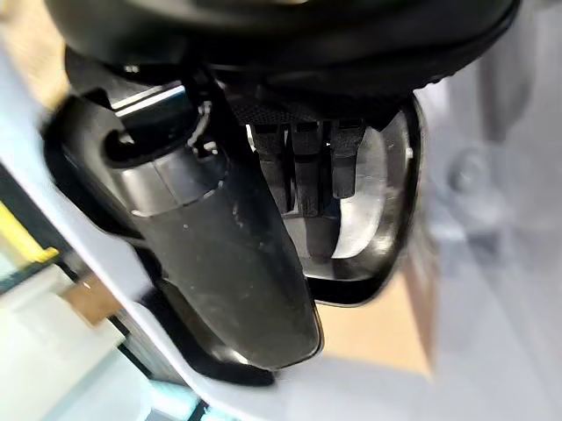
Which has the larger distance to the camera, the spot at pixel (250, 347) or the spot at pixel (539, 174)?
spot at pixel (539, 174)
Which has the larger distance to the camera, the spot at pixel (396, 125) or the spot at pixel (196, 259)?
spot at pixel (396, 125)
Give me the range from the camera to the spot at pixel (234, 272). (in centimeters) Digits only.
6.4
Estimate the camera's range to the spot at pixel (229, 289). (in centimeters) Digits only.
6.6
